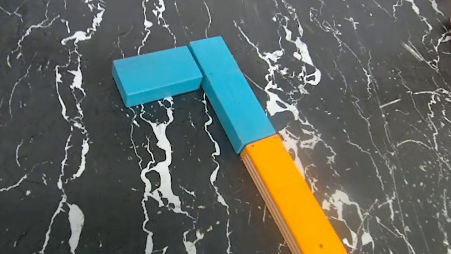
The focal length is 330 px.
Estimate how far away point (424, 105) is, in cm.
30.7
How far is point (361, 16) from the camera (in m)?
0.349
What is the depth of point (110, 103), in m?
0.236
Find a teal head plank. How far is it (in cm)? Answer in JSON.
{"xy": [243, 119], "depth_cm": 23.7}
